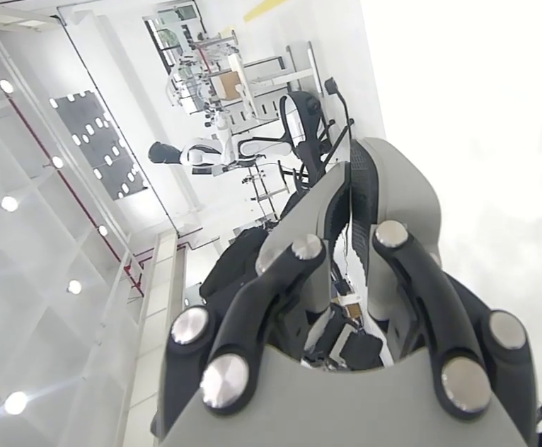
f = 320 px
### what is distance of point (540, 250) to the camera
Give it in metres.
0.267 metres

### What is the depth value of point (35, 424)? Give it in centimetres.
489.0 centimetres

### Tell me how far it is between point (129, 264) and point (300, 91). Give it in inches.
226.3 inches

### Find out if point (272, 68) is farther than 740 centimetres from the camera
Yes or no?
no

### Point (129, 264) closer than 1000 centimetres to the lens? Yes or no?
yes

